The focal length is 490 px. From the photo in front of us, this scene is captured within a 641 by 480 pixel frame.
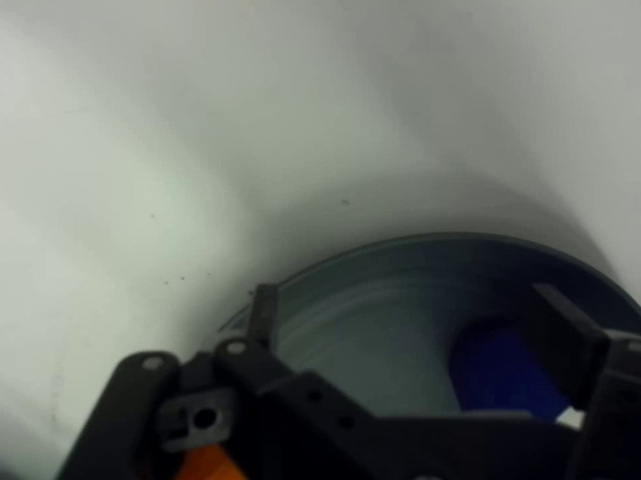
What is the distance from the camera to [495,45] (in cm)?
20.8

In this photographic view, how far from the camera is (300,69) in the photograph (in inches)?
7.83

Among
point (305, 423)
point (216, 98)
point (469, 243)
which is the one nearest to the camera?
point (305, 423)

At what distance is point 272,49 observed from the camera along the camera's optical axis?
7.68 inches

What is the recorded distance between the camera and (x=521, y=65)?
0.212m

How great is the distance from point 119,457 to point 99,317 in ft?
0.477

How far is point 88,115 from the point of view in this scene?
0.625 feet

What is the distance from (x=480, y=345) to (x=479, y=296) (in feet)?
0.073

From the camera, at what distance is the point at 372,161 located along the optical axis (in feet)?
0.700

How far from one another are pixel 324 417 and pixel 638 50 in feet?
0.728

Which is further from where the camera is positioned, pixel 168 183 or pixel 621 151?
pixel 621 151

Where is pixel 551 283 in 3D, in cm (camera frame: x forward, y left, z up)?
(22.0, -10.2, -1.9)

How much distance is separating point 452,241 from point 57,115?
0.170 m

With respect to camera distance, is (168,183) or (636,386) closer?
(636,386)

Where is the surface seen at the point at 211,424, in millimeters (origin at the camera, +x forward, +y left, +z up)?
(115, 26, -44)

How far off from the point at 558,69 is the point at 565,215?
0.217 feet

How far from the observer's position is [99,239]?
0.204 m

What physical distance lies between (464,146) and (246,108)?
96mm

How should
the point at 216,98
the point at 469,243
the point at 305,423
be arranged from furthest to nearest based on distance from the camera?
the point at 469,243, the point at 216,98, the point at 305,423

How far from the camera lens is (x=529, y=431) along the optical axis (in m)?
0.093

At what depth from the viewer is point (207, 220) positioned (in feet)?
0.685

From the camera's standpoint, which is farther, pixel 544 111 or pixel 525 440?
pixel 544 111

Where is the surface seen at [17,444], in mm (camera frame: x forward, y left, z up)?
(224, 142, -96)
